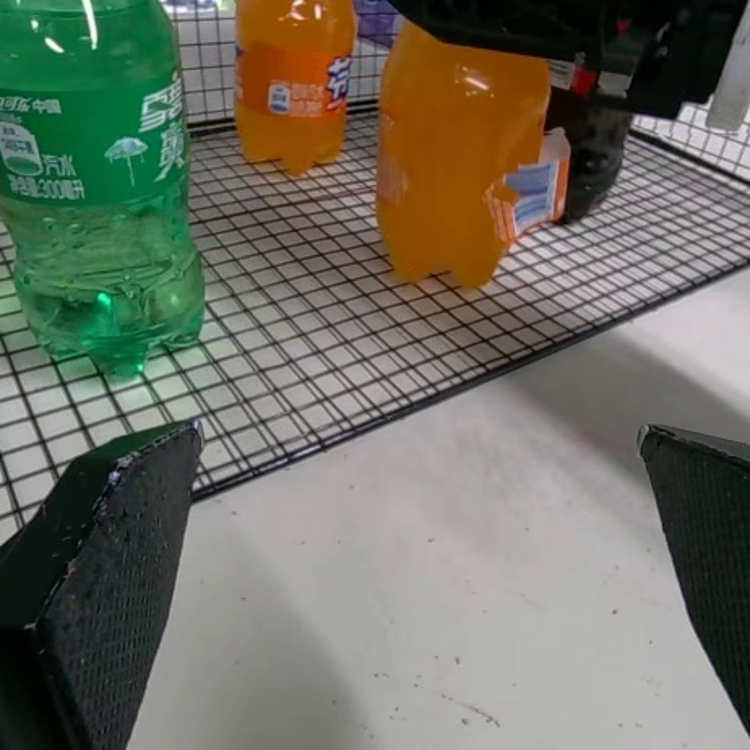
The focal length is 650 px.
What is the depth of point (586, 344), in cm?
26.6
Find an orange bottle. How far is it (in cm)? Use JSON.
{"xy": [463, 109], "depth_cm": 21.8}
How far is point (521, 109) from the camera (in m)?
0.215
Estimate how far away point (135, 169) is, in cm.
18.3
